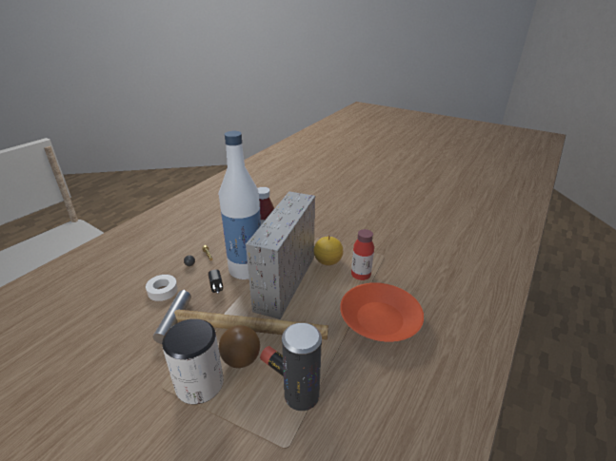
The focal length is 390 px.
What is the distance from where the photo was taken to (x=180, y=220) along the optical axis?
1.02 meters

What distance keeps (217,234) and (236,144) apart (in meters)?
0.34

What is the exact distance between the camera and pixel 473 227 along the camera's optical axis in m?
1.00

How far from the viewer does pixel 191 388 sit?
0.55m

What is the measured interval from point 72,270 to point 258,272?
1.499 feet

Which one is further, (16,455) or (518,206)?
(518,206)

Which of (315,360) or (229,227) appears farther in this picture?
(229,227)

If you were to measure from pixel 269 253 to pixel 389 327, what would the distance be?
0.846 feet

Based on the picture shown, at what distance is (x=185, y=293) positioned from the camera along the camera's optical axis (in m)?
0.74

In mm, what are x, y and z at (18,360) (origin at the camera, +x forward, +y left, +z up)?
(642, 484, -218)

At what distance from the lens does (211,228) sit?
988 millimetres

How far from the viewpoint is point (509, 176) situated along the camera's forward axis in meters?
1.26

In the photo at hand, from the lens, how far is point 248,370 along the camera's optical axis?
631 mm

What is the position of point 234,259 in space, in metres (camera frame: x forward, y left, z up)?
(0.795, 0.150, -0.058)

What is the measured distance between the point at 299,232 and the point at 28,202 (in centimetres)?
144.1

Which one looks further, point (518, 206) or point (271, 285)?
point (518, 206)

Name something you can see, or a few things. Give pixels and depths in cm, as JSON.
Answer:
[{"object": "bottle", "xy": [238, 206], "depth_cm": 72.6}, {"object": "can", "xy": [302, 366], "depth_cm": 51.4}, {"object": "box", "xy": [281, 254], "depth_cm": 66.0}, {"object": "plug", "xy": [215, 280], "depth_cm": 77.3}]

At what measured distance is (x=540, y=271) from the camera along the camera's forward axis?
225.5cm
